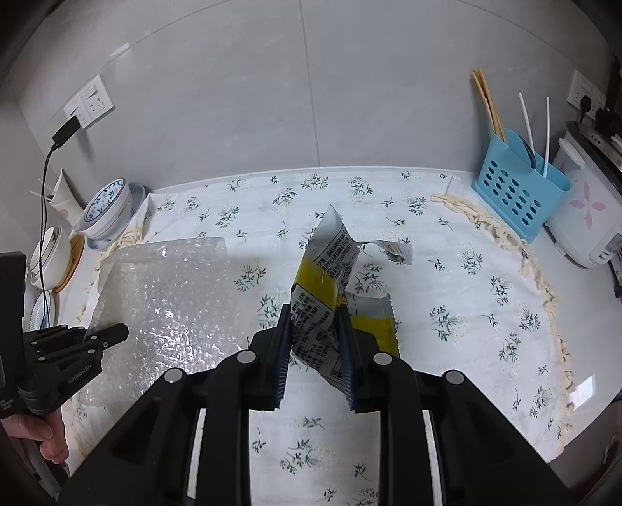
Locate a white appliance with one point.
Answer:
(587, 218)

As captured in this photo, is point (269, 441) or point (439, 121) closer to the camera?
point (269, 441)

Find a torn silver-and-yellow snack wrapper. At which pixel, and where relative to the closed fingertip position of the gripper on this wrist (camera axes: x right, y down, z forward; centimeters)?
(331,265), offset (0.6, -3.1, -1.0)

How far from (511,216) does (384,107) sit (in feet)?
0.914

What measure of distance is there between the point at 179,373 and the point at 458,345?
0.283 metres

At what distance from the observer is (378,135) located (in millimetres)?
367

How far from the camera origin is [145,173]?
0.420 metres

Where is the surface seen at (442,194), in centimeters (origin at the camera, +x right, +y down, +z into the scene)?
(21.3, -10.1, 36.0)

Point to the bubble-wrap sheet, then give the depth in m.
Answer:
(167, 296), 0.200 m

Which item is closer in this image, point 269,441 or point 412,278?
point 269,441

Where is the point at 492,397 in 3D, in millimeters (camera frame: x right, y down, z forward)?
(210, 171, 189)

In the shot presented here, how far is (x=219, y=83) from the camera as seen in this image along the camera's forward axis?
0.939 ft

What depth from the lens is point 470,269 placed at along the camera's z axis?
11.22 inches

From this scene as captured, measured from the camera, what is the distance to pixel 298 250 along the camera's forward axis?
0.331 meters

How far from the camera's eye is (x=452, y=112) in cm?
30.5

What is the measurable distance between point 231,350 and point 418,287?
0.230 metres

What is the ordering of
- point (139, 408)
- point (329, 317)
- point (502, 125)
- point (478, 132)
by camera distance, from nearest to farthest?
1. point (139, 408)
2. point (329, 317)
3. point (502, 125)
4. point (478, 132)

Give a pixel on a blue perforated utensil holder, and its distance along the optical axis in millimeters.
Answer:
(517, 195), 274 millimeters

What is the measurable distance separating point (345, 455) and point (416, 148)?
0.472m

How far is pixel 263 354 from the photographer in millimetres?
83

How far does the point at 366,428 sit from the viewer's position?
0.654 ft
